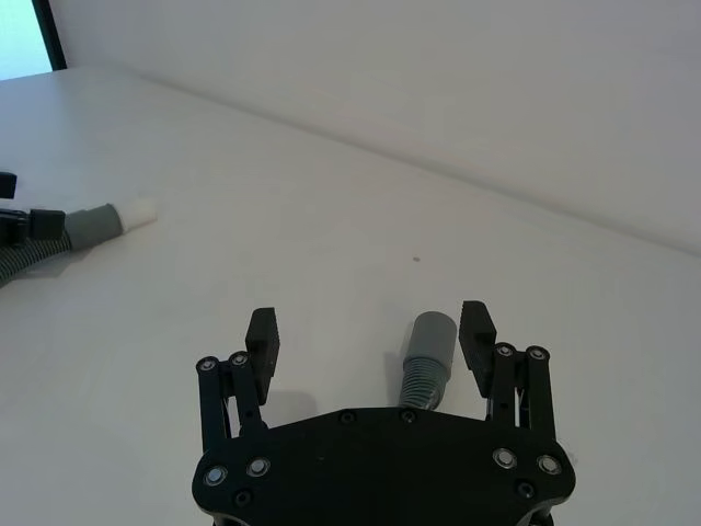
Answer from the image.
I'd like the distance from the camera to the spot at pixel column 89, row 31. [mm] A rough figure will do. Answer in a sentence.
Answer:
In camera coordinates, the spot at pixel column 89, row 31 has a depth of 642 mm.
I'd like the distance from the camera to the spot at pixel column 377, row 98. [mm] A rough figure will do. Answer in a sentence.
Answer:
In camera coordinates, the spot at pixel column 377, row 98 has a depth of 466 mm.
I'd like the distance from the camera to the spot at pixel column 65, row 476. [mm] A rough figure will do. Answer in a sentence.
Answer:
In camera coordinates, the spot at pixel column 65, row 476 has a depth of 208 mm.
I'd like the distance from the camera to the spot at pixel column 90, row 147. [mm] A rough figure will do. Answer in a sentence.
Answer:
In camera coordinates, the spot at pixel column 90, row 147 has a depth of 432 mm.
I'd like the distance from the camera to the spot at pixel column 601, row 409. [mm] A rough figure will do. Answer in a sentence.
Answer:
In camera coordinates, the spot at pixel column 601, row 409 has a depth of 266 mm.
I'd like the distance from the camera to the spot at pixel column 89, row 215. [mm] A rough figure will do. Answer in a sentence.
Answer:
In camera coordinates, the spot at pixel column 89, row 215 has a depth of 318 mm.
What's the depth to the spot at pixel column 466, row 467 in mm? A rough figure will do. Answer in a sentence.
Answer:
Measured from the camera, the spot at pixel column 466, row 467 is 100 mm away.
